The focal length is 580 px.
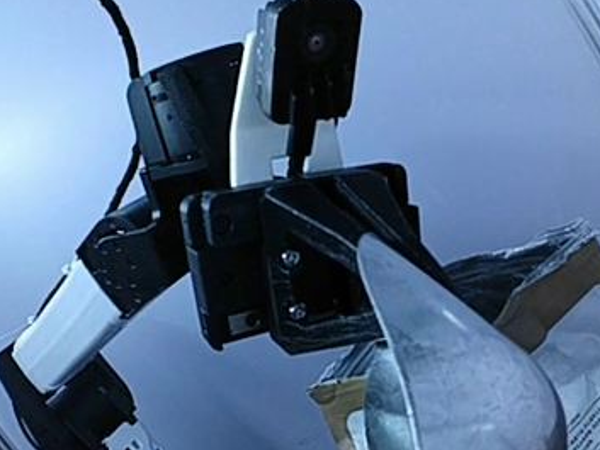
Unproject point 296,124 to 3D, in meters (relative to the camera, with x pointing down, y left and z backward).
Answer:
(-0.039, 0.002, -0.224)

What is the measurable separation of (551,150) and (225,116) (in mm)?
603

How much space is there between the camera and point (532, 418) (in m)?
0.099

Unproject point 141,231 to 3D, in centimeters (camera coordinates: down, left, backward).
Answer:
(0.3, 8.9, -31.8)

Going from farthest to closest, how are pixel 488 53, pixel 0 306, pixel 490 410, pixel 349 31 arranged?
1. pixel 488 53
2. pixel 0 306
3. pixel 349 31
4. pixel 490 410

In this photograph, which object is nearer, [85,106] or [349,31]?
[349,31]

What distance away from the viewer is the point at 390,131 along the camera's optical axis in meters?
0.729

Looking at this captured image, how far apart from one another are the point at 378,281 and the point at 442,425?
44 millimetres

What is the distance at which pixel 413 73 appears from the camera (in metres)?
0.730

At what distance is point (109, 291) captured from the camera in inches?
13.92

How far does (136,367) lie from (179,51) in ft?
1.299

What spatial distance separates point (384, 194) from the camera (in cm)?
21.4

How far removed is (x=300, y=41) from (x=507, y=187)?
61.3 centimetres

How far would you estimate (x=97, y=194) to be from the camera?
69.6 cm

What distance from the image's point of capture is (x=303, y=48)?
0.206 meters

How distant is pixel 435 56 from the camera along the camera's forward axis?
73.2 centimetres

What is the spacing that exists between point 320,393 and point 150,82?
0.219 meters

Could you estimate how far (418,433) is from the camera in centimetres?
9.8

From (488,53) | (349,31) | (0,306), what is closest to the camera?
(349,31)

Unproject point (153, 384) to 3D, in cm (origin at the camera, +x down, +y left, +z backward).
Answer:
(19.8, 18.8, -69.5)

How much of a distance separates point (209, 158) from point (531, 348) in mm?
201

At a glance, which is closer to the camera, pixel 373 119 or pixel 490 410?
pixel 490 410

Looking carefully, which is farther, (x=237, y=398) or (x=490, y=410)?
(x=237, y=398)
